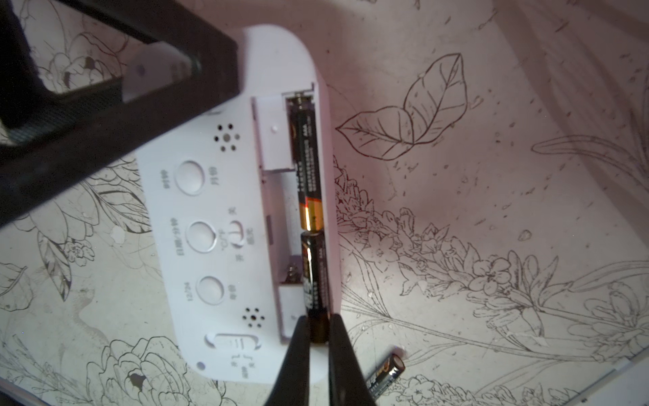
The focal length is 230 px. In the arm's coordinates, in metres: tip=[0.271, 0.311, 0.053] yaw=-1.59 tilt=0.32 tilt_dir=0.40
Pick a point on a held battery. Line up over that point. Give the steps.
Held battery: at (315, 281)
Going straight down, the gripper lands at: (330, 273)
Gap right in the picture ~ -0.002 m
Gap up in the picture ~ 0.020 m, ignoring height (the point only appears below the landing spot because of the viewpoint)
Picture right, in the arm's axes = (cos(yaw), sin(yaw)) = (cos(-1.59), sin(-1.59)) = (-0.019, -1.000)
Picture up, in the arm's axes = (-sin(yaw), cos(yaw)) = (1.000, -0.019)
Move = gap right * picture right + gap up * picture up = -0.002 * (-0.019, -1.000) + 0.020 * (1.000, -0.019) = (0.020, 0.002) m
Target = tip + move = (0.271, 0.311) + (0.020, 0.002) = (0.291, 0.313) m
Length of the move = sqrt(0.020**2 + 0.002**2) = 0.02010 m
Lined up already (within 0.02 m)? 0.02010 >= 0.02, so no
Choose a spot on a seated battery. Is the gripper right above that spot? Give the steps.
Seated battery: at (308, 159)
Going straight down, the gripper lands at: (330, 273)
Gap right in the picture ~ -0.005 m
Gap up in the picture ~ 0.066 m
Picture right, in the arm's axes = (cos(yaw), sin(yaw)) = (cos(-1.59), sin(-1.59)) = (-0.019, -1.000)
Picture up, in the arm's axes = (-sin(yaw), cos(yaw)) = (1.000, -0.019)
Move = gap right * picture right + gap up * picture up = -0.005 * (-0.019, -1.000) + 0.066 * (1.000, -0.019) = (0.066, 0.004) m
Target = tip + move = (0.271, 0.311) + (0.066, 0.004) = (0.337, 0.315) m
Length of the move = sqrt(0.066**2 + 0.004**2) = 0.066 m
Lined up (within 0.02 m)? 0.066 >= 0.02, so no
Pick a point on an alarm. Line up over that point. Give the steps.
Alarm: at (210, 210)
Going straight down, the gripper lands at: (330, 273)
Gap right in the picture ~ -0.044 m
Gap up in the picture ~ 0.046 m
Picture right, in the arm's axes = (cos(yaw), sin(yaw)) = (cos(-1.59), sin(-1.59)) = (-0.019, -1.000)
Picture up, in the arm's axes = (-sin(yaw), cos(yaw)) = (1.000, -0.019)
Move = gap right * picture right + gap up * picture up = -0.044 * (-0.019, -1.000) + 0.046 * (1.000, -0.019) = (0.047, 0.043) m
Target = tip + move = (0.271, 0.311) + (0.047, 0.043) = (0.318, 0.354) m
Length of the move = sqrt(0.047**2 + 0.043**2) = 0.064 m
Lined up already (within 0.02 m)? 0.064 >= 0.02, so no
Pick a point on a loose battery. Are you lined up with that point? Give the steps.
Loose battery: at (384, 374)
Going straight down, the gripper lands at: (330, 273)
Gap right in the picture ~ 0.035 m
Gap up in the picture ~ -0.056 m
Picture right, in the arm's axes = (cos(yaw), sin(yaw)) = (cos(-1.59), sin(-1.59)) = (-0.019, -1.000)
Picture up, in the arm's axes = (-sin(yaw), cos(yaw)) = (1.000, -0.019)
Move = gap right * picture right + gap up * picture up = 0.035 * (-0.019, -1.000) + (-0.056) * (1.000, -0.019) = (-0.057, -0.034) m
Target = tip + move = (0.271, 0.311) + (-0.057, -0.034) = (0.214, 0.277) m
Length of the move = sqrt((-0.057)**2 + (-0.034)**2) = 0.066 m
Lined up (within 0.02 m)? 0.066 >= 0.02, so no
